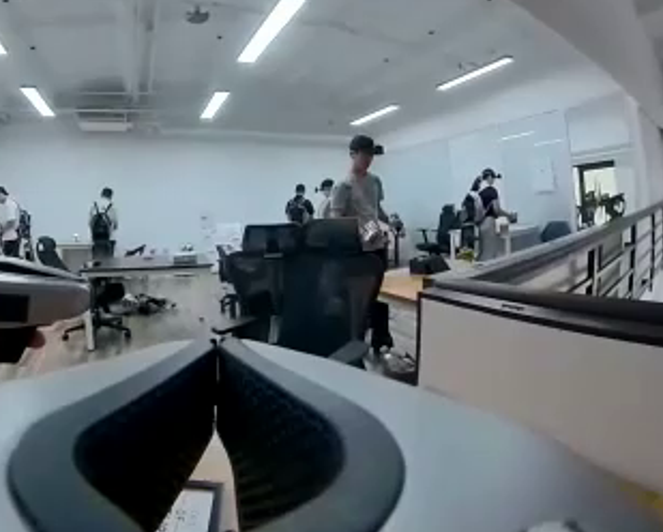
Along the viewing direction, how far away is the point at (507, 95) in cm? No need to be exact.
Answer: approx. 491 centimetres
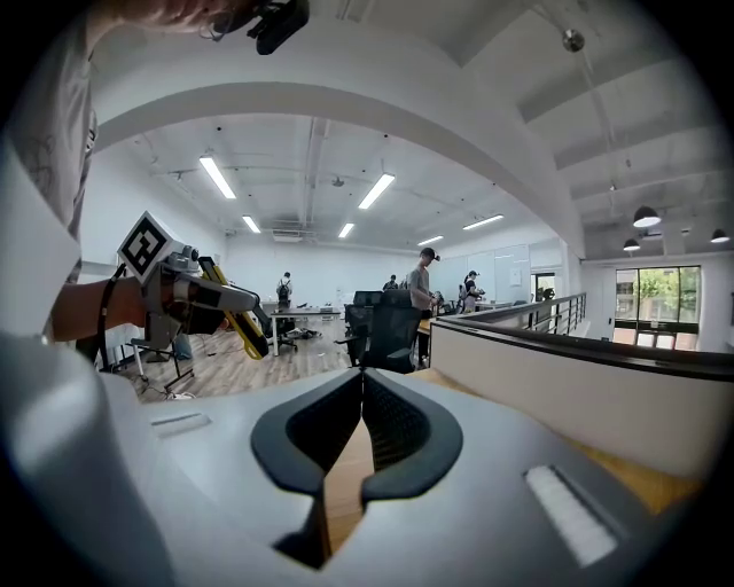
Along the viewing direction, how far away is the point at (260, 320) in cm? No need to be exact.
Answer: approx. 286 centimetres
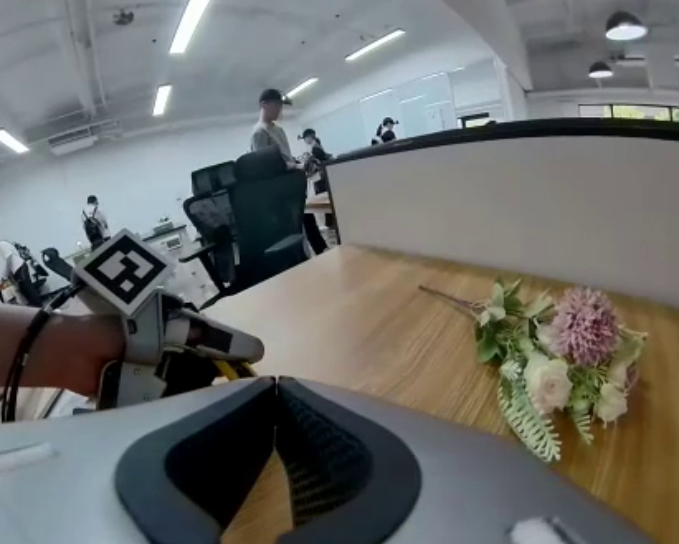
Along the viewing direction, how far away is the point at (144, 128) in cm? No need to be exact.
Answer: approx. 367 centimetres
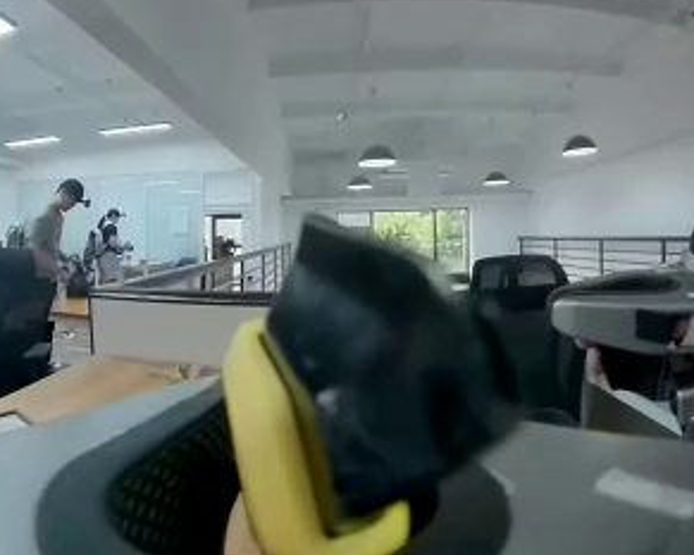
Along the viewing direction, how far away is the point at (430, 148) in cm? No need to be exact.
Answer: approx. 652 centimetres
